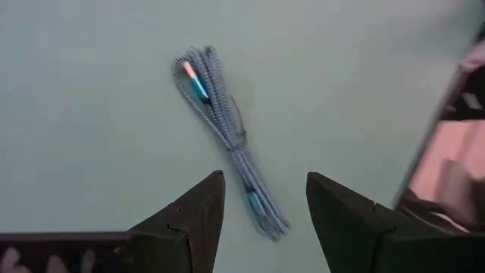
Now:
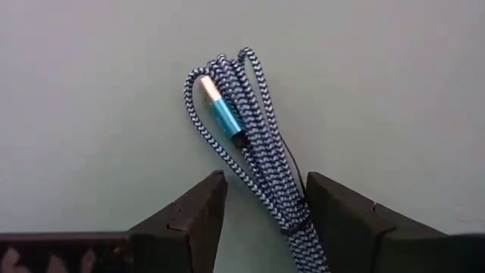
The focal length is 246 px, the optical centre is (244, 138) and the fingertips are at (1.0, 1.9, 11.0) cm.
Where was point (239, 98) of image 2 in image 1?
[205, 79]
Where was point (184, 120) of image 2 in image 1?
[174, 89]
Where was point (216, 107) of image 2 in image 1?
[192, 81]
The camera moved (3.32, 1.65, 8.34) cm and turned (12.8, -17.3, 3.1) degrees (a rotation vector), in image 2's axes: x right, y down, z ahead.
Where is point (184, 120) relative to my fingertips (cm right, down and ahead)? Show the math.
In image 1: (174, 89)
Lens distortion: small
With the camera's turn undone = (174, 89) rotated by (-12.8, 17.3, -3.1) degrees = (250, 147)
Parallax in x = 250 - 184 = 66 px
Pixels from centre = 250 - 244 = 6 px
Depth = (focal length · move right - pixels from centre · move ahead) / parallax = (246 · 3.32 - 6 · 8.34) / 66 = (816.72 - 50.04) / 66 = 766.68 / 66 = 11.6 cm
Right of the camera = (x - centre x) · depth / focal length = (184 - 244) · 11.6 / 246 = -2.8 cm
Down from the camera = (y - centre y) · depth / focal length = (120 - 138) · 11.6 / 246 = -0.8 cm
From the fingertips = (right, down, depth) - fingertips = (-2.8, -0.8, 11.6) - (1.0, 1.9, 11.0) = (-3.8, -2.7, 0.6) cm
Between the fingers? no
